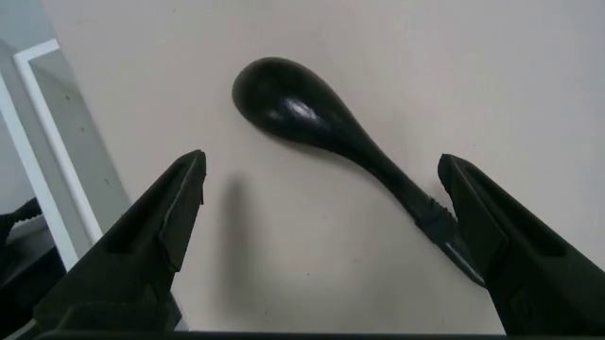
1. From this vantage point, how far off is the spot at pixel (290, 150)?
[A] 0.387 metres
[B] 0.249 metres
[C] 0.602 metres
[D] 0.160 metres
D
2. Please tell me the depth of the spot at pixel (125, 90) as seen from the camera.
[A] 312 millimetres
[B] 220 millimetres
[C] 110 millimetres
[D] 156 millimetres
D
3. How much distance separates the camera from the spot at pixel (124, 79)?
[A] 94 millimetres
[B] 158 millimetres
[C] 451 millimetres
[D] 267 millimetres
B
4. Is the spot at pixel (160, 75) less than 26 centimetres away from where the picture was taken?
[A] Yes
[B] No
A
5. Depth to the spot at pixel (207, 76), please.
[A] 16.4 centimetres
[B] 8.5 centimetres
A
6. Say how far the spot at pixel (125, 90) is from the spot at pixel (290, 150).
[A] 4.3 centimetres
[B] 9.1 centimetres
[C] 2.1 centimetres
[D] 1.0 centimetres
B
